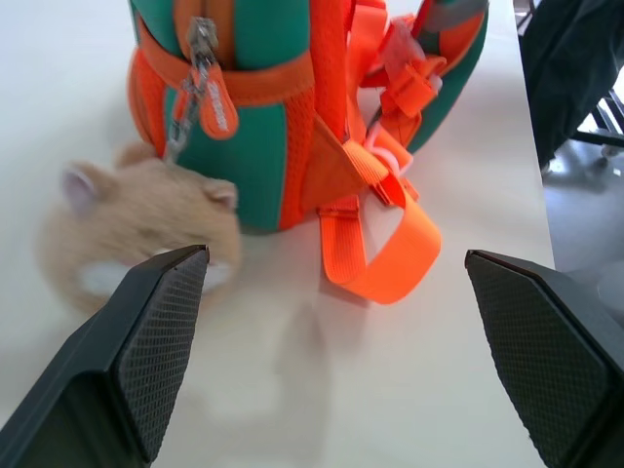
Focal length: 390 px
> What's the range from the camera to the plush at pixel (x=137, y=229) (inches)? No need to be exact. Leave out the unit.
6
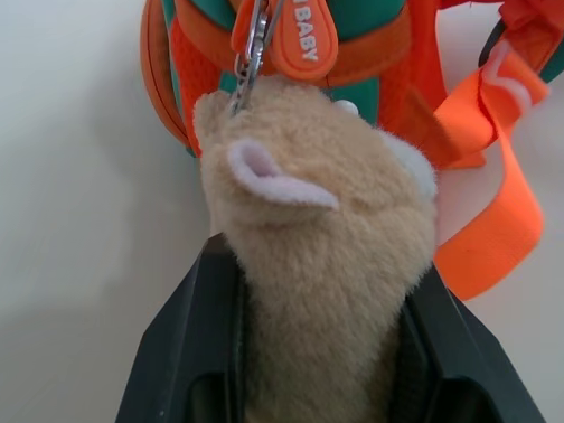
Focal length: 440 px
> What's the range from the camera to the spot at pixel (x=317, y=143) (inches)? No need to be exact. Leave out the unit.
3
